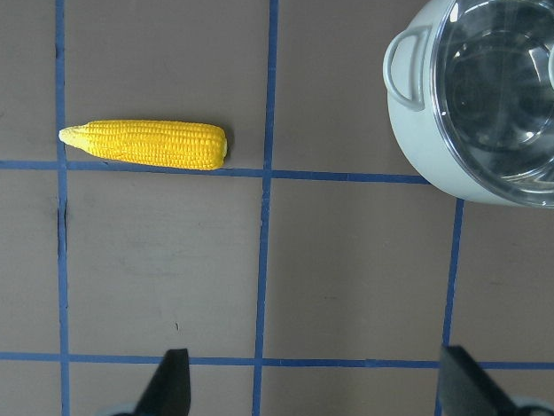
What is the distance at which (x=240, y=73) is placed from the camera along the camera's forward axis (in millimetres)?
477

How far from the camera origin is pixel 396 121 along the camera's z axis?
43.8 centimetres

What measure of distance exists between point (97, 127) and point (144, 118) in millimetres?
55

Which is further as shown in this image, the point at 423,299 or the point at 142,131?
the point at 423,299

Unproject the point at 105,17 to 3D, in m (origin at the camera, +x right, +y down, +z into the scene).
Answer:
(-0.195, -0.216, 0.465)

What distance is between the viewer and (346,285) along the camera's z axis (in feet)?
1.678

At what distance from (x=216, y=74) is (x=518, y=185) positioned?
13.35 inches

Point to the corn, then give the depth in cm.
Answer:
(148, 145), 43.9 cm

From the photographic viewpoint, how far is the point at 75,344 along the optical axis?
1.670ft

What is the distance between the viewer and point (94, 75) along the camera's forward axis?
472 mm

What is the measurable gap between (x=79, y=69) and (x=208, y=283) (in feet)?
0.955

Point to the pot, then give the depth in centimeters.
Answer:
[419,128], 39.0 centimeters

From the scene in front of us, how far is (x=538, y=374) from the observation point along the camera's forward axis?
1.757 feet

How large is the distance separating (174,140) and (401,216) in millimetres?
283

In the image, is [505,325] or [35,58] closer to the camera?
[35,58]

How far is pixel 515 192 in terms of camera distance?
37.1 cm

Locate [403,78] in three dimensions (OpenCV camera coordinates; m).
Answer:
(0.119, -0.122, 0.384)

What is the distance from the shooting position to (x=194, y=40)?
47.1cm

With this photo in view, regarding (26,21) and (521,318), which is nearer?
(26,21)
